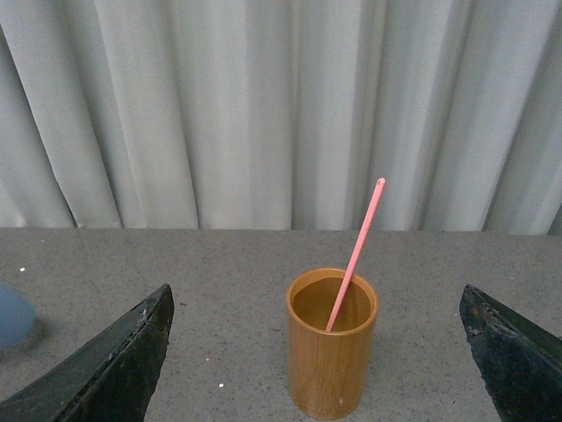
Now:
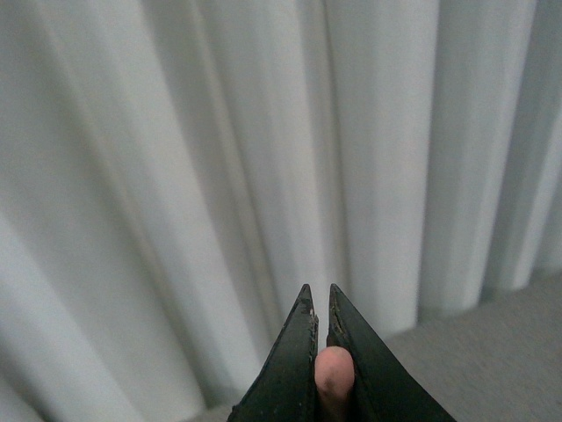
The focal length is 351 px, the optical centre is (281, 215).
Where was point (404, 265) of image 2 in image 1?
[486, 164]
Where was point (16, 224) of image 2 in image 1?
[249, 17]
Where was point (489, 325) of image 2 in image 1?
[548, 247]
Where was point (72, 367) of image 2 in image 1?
[228, 151]
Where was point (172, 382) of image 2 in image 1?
[281, 197]
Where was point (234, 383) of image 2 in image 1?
[318, 226]
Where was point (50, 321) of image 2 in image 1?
[233, 103]
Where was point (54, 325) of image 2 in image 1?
[234, 108]
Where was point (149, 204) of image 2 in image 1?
[317, 43]
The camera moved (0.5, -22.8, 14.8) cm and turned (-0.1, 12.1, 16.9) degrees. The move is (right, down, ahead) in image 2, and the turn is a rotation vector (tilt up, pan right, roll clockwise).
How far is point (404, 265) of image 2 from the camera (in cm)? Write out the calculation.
Same point in image 1: (486, 164)
Lens distortion: small
Without the rotation = (486, 164) rotated by (0.1, -12.1, -16.9) degrees = (376, 126)
Shift in y = 126 − 265 = -139 px
Pixels from centre = 126 − 215 = -89 px
Depth = (focal length × move down − pixels from centre × move ahead) ÷ shift = (351 × (-22.8) − (-89) × 14.8) ÷ (-139) = (-8002.8 − (-1317.2)) ÷ (-139) = -6685.6 ÷ (-139) = 48.1 cm
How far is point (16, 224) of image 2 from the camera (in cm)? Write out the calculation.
Same point in image 1: (249, 17)
Lens distortion: small
Without the rotation = (249, 17) rotated by (0.1, -12.1, -16.9) degrees = (111, 34)
Shift in y = 34 − 224 = -190 px
Pixels from centre = 34 − 215 = -181 px
Depth = (focal length × move down − pixels from centre × move ahead) ÷ shift = (351 × (-22.8) − (-181) × 14.8) ÷ (-190) = (-8002.8 − (-2678.8)) ÷ (-190) = -5324 ÷ (-190) = 28.0 cm
